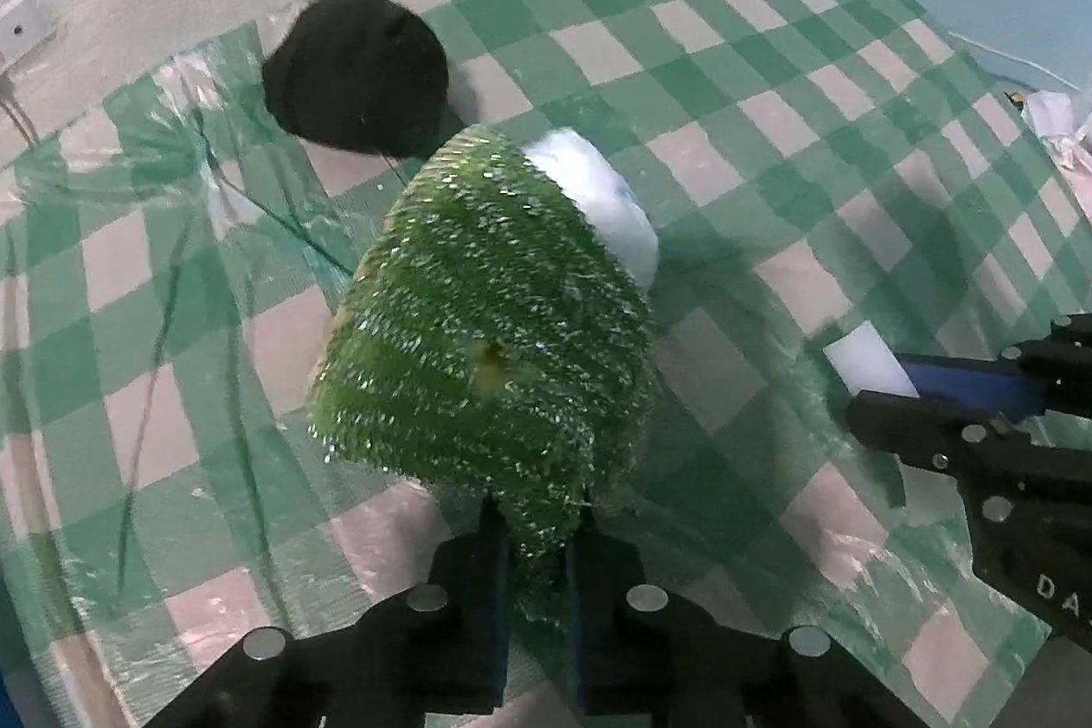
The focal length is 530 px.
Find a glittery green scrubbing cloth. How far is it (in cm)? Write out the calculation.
Pixel: (487, 357)
Endpoints: (414, 478), (605, 248)
Apparent span = √((605 − 414)² + (478 − 248)²) = 299 px
True span ≈ 5.7 cm
Distance from the camera = focal length × true span / apparent span = 530 × 5.7 / 299 = 10.1 cm
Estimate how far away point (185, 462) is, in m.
0.133
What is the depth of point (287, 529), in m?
0.133
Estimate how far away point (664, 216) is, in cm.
18.6
